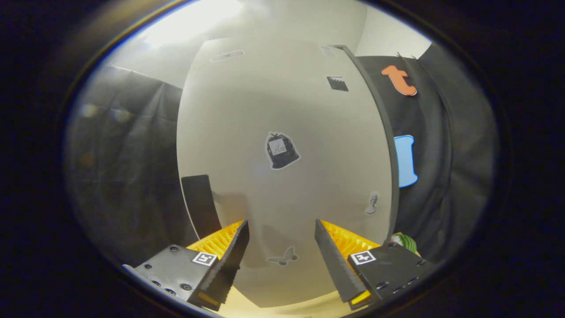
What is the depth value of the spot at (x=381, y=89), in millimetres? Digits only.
590
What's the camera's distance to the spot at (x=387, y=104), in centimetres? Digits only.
59.0
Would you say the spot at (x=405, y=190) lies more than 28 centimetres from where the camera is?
Yes
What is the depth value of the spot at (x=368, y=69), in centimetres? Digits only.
59.9
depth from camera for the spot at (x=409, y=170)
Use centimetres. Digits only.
57.4
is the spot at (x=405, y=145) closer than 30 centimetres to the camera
No
